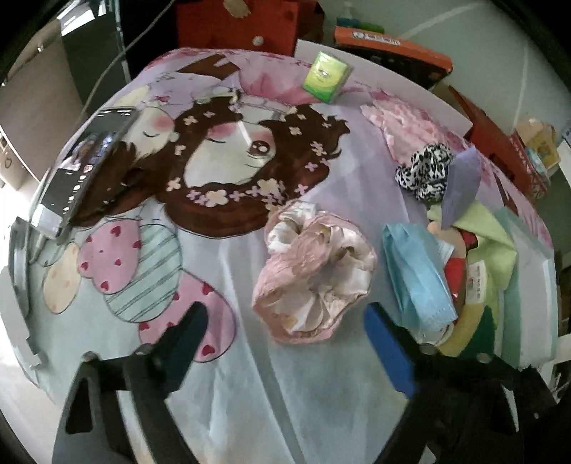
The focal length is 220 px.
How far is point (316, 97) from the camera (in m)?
0.24
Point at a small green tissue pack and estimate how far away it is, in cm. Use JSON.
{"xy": [327, 76], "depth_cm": 20.9}
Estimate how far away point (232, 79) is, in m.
0.23
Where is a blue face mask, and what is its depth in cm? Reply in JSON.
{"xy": [417, 275], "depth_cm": 12.2}
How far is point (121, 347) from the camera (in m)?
0.11
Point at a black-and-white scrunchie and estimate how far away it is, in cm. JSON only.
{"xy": [424, 171], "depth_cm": 16.2}
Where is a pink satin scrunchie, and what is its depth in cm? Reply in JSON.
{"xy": [314, 275], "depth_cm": 11.5}
